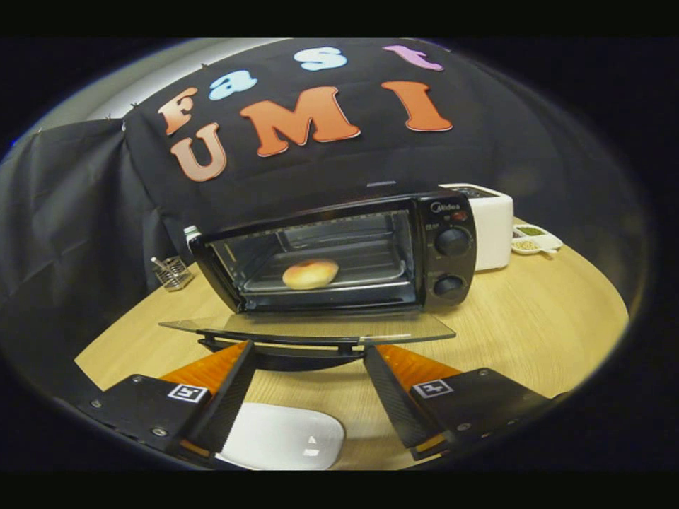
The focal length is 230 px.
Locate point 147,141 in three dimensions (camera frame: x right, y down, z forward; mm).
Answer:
(-921, -680, 713)

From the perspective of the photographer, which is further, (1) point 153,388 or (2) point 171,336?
(2) point 171,336

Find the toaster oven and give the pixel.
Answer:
(337, 255)

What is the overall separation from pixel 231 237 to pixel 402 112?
27.92 inches

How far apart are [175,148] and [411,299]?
1135mm

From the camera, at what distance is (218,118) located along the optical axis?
672 mm

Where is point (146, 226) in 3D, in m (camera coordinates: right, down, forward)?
(-1.012, -0.189, 0.910)

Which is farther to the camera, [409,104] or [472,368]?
[409,104]

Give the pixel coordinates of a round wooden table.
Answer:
(527, 317)

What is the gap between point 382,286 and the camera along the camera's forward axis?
276mm

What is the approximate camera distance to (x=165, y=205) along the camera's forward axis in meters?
0.93

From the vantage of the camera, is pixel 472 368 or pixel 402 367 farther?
pixel 472 368

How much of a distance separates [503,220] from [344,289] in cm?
27.7

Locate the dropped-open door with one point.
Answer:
(308, 327)

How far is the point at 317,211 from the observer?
247 mm

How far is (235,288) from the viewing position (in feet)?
1.09

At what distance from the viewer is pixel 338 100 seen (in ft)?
2.00

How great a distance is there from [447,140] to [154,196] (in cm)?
137.1

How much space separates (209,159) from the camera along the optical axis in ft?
2.56

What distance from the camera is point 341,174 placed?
776 mm
